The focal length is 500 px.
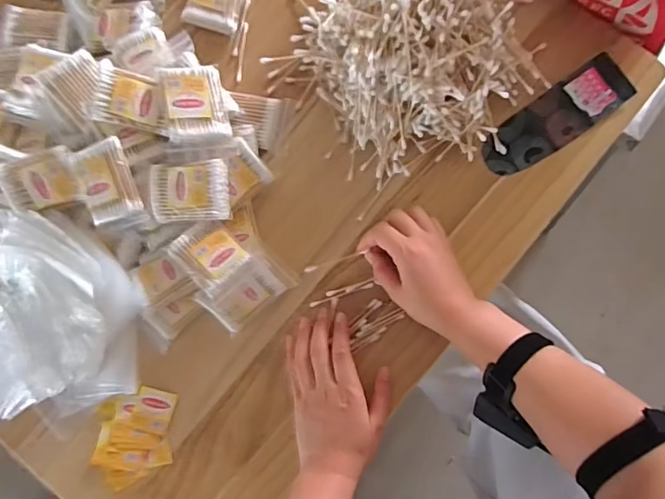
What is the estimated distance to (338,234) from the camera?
55.5 cm

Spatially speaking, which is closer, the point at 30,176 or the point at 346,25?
the point at 346,25

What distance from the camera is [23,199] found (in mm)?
565

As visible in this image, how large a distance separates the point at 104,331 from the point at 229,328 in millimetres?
117

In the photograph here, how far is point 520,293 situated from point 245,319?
2.062 feet

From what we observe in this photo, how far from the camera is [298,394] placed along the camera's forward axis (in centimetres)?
49.5

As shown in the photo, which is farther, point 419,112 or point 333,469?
point 419,112

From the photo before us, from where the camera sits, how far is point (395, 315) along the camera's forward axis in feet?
1.69

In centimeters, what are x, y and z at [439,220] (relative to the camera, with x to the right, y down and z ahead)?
(11.6, -2.8, 52.8)

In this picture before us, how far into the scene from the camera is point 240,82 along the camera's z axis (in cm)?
61.1

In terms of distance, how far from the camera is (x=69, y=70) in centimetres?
57.8

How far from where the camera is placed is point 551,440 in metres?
0.36

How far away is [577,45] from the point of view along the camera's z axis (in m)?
0.55

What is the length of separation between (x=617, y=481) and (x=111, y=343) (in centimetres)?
49.5

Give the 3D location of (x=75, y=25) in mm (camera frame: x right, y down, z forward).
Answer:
(-269, -235, 640)

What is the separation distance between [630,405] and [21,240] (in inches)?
22.90

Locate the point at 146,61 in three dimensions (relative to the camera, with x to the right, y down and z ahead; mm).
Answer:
(-186, -189, 598)

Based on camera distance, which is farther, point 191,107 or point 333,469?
point 191,107

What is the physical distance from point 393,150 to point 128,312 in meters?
0.32

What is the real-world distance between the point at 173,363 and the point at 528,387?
367mm

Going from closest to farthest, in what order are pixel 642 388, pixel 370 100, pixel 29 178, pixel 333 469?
pixel 333 469 < pixel 370 100 < pixel 29 178 < pixel 642 388

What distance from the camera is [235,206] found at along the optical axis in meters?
0.55

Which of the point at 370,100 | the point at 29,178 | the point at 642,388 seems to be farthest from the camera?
the point at 642,388
